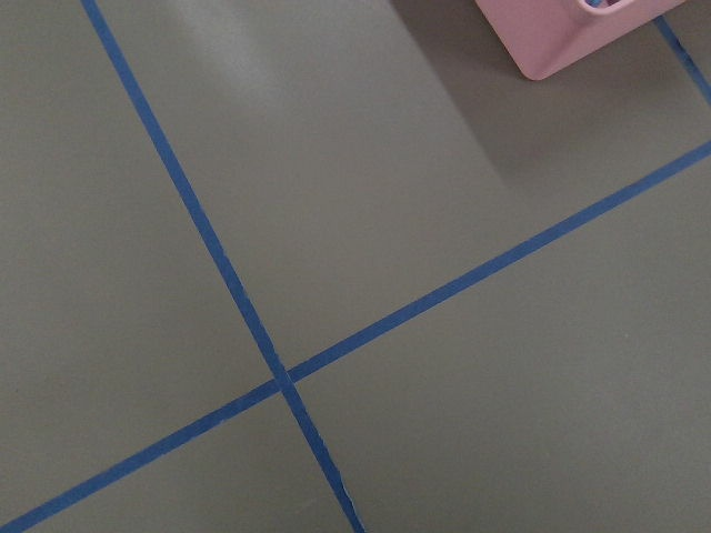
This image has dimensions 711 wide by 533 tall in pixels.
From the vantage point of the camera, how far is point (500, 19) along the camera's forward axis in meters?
0.385

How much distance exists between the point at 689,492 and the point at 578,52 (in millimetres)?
326

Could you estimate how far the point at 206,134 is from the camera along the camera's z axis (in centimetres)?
38.7

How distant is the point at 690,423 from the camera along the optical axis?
374 millimetres

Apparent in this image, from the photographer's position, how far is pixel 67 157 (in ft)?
1.245

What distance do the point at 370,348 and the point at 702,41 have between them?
366mm

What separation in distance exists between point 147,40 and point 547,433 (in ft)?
1.368

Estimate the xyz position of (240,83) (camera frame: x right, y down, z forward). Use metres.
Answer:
(-0.088, -0.141, 0.393)

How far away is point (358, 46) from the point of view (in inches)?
15.82

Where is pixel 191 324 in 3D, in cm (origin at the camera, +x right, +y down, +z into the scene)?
(-11.7, 3.9, 36.7)

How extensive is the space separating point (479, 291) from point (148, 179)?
25.7 cm

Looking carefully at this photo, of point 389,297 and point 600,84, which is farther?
point 600,84

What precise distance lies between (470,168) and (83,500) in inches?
14.18

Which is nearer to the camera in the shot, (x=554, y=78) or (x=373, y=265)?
(x=373, y=265)

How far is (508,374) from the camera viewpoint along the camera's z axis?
0.373 metres

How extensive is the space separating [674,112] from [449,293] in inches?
9.19

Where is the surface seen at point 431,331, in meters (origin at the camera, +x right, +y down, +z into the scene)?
(0.055, 0.045, 0.374)

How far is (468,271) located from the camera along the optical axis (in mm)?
382

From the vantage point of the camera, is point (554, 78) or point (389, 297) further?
point (554, 78)

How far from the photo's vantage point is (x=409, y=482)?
1.178ft

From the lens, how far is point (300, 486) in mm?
355
